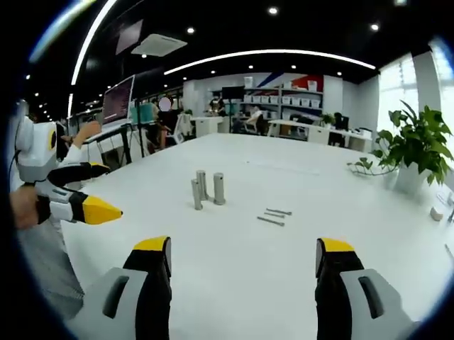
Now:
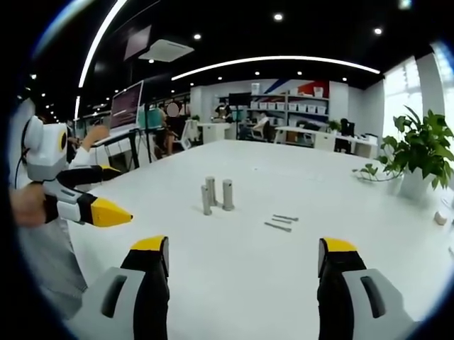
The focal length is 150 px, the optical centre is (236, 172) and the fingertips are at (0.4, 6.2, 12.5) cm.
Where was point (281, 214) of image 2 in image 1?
[274, 208]
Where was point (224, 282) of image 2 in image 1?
[216, 280]
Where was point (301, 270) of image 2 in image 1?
[295, 266]
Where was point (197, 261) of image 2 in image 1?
[189, 257]
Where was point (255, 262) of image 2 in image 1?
[247, 258]
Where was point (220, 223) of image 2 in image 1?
[212, 218]
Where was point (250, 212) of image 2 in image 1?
[243, 206]
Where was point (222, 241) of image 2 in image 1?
[213, 237]
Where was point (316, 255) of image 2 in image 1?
[314, 255]
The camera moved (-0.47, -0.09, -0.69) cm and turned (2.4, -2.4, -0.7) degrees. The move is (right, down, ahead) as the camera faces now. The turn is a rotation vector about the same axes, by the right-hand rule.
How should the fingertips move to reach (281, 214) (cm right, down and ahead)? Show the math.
In image 1: (274, 208)
Lens distortion: small
With the camera's turn undone = (274, 208) rotated by (-2.4, 2.4, 0.7) degrees = (281, 216)
Disparity in y = 216 - 214 = 2 px, too small to triangulate
Estimated depth ≈ 29.4 cm
Right of the camera ≈ 9.3 cm
Down from the camera ≈ 8.8 cm
From the fingertips = (right, down, depth) - fingertips = (9.3, 8.8, 29.4) - (0.4, 6.2, 12.5) = (8.9, 2.6, 16.9) cm
If I closed now, would that point be between the fingertips? no
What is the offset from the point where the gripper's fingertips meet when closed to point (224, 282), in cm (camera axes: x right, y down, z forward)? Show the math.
In image 1: (216, 280)
Lens distortion: too large to triangulate
Estimated depth ≈ 15.3 cm
Right of the camera ≈ -1.6 cm
Down from the camera ≈ 14.2 cm
From the fingertips = (right, down, depth) - fingertips = (-1.6, 14.2, 15.3) - (0.4, 6.2, 12.5) = (-2.0, 8.0, 2.8) cm
If I closed now, would that point be between the fingertips? no
